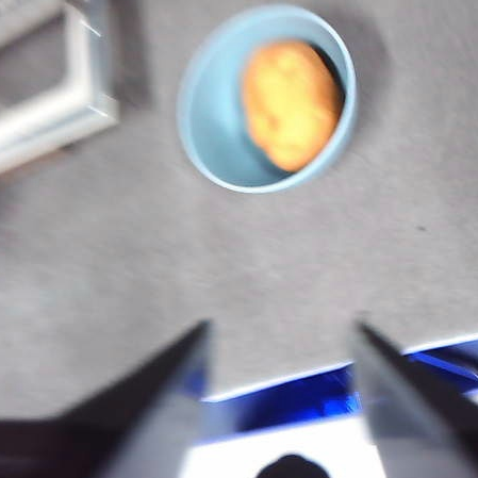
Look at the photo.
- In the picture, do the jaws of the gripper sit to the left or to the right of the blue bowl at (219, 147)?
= right
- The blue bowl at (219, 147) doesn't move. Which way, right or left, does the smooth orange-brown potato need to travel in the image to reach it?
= left
